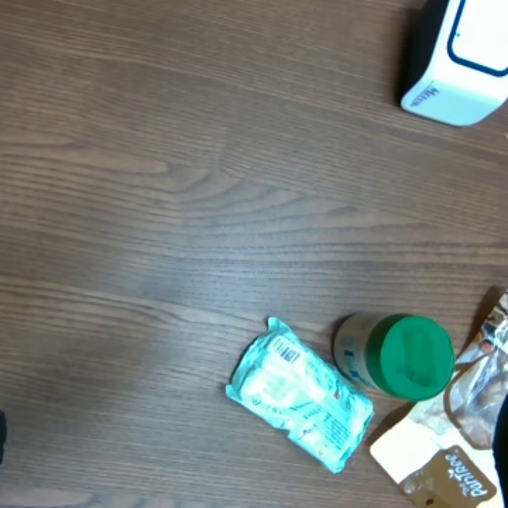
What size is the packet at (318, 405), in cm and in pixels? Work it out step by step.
Actual span ≈ 12.1 cm
Endpoints: (247, 353), (362, 437)
Apparent span = √((362 − 247)² + (437 − 353)²) = 142 px
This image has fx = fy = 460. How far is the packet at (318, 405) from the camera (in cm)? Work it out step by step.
Distance from the camera = focal length × actual span / apparent span = 460 × 12.1 / 142 = 39.2 cm
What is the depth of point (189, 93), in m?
0.425
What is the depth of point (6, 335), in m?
0.370
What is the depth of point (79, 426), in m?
0.375
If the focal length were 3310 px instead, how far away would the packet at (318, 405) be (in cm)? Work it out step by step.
Distance from the camera = focal length × actual span / apparent span = 3310 × 12.1 / 142 = 282.0 cm
